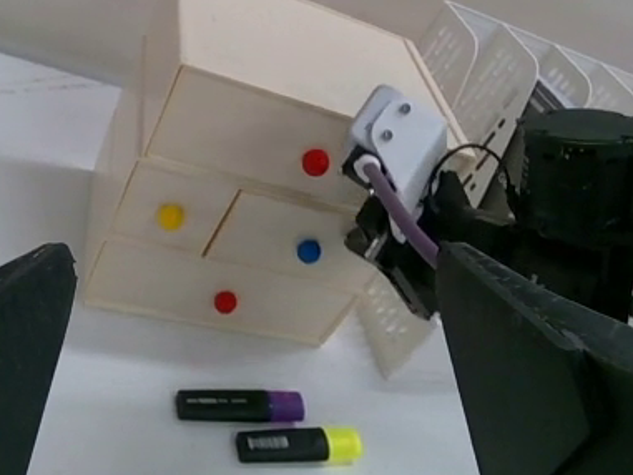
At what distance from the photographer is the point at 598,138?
0.31 m

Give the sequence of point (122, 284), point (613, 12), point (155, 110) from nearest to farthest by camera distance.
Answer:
point (155, 110), point (122, 284), point (613, 12)

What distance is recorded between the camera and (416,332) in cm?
60.5

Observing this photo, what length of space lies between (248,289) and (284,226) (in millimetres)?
77

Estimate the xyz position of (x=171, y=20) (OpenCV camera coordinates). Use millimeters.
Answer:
(-100, -150, 435)

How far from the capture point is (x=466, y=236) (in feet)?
1.25

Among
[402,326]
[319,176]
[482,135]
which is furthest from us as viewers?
[482,135]

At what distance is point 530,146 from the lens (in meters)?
0.33

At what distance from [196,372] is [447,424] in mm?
249

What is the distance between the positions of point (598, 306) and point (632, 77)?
54.2 cm

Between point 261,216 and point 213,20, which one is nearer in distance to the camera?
point 213,20

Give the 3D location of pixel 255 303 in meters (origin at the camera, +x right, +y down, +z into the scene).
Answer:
(-0.053, 0.055, 0.556)

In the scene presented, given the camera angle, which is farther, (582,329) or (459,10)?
(459,10)

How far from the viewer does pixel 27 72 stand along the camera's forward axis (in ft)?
2.24

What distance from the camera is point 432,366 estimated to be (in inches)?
25.00

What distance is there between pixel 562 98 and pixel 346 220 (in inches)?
10.44

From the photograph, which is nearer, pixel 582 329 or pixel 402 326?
pixel 582 329

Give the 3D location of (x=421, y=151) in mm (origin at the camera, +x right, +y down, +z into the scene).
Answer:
(56, -47, 353)

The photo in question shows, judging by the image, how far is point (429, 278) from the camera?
1.306 feet

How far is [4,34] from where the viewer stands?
0.70 metres

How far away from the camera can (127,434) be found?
466 millimetres

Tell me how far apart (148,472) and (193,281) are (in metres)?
0.14

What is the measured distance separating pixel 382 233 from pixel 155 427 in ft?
0.76
